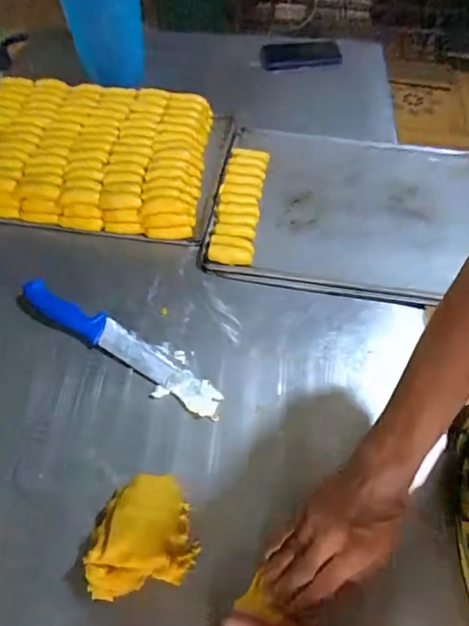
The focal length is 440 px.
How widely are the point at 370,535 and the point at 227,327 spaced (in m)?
0.300

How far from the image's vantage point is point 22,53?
1.410 m

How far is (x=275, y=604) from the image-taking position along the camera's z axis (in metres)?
0.431

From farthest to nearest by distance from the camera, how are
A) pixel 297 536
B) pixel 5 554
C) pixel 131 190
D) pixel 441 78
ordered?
pixel 441 78 → pixel 131 190 → pixel 5 554 → pixel 297 536

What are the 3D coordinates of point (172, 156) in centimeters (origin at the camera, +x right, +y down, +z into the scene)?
(-10.1, -25.3, 72.0)

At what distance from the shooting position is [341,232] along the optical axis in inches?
27.69

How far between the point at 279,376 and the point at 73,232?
0.393 metres

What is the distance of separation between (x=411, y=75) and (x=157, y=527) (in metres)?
2.261

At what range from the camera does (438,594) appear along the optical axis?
0.448m

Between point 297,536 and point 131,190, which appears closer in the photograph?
point 297,536

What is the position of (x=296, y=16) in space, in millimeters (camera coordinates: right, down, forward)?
(304, -1453, 2177)

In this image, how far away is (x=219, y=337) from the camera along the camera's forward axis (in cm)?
59.8

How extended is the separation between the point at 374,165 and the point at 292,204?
17.0 centimetres

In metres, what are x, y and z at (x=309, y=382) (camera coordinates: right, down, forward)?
(0.098, 0.091, 0.582)

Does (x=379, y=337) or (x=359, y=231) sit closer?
(x=379, y=337)

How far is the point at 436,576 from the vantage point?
1.492ft

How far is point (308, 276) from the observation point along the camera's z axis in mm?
643

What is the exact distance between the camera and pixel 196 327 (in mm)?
601

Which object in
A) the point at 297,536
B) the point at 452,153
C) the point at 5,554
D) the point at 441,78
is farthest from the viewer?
the point at 441,78

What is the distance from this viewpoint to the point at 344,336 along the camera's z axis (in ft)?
1.962

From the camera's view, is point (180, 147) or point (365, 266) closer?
point (365, 266)

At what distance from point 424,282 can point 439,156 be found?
286mm

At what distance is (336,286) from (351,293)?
0.024m
